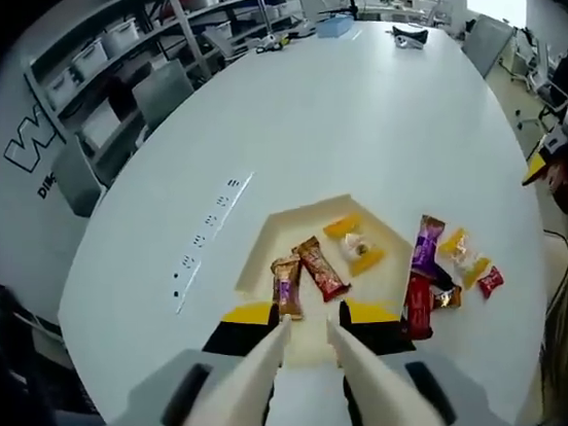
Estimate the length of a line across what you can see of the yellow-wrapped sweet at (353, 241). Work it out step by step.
Physical size ≈ 7.1 cm
Edges: (340, 220), (370, 267)
Size in pixels = sqrt((370 - 340)^2 + (267 - 220)^2) = 56 px
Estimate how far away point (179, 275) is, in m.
0.304
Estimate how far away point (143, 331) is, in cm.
25.2
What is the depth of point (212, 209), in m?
0.365
